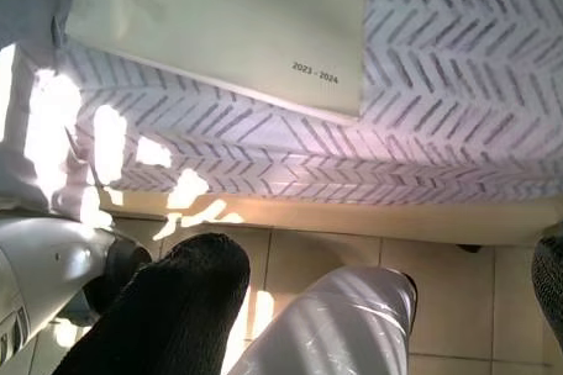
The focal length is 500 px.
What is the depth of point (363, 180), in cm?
50.2
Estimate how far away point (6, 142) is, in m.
0.41
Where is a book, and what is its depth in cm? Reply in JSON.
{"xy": [246, 10], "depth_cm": 42.7}
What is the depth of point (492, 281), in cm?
85.0
